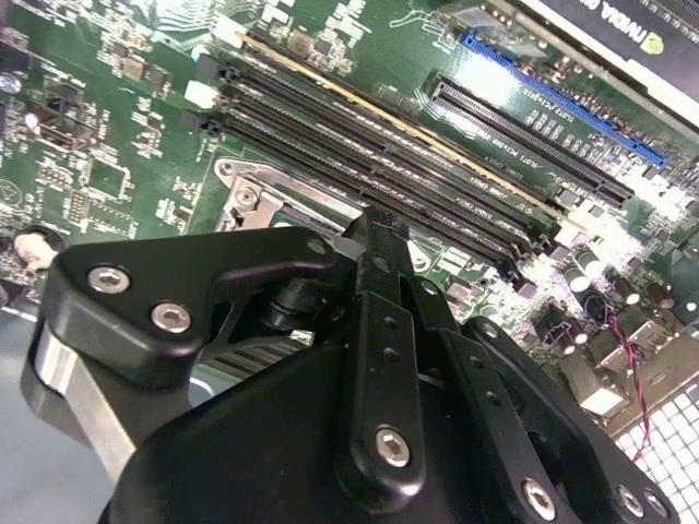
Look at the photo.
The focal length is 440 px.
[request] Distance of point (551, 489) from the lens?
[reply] 68 mm
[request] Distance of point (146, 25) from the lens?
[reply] 154 mm
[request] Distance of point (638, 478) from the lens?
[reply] 85 mm
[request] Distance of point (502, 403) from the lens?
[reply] 83 mm
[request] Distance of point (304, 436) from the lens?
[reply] 66 mm
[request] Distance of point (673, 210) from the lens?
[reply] 180 mm
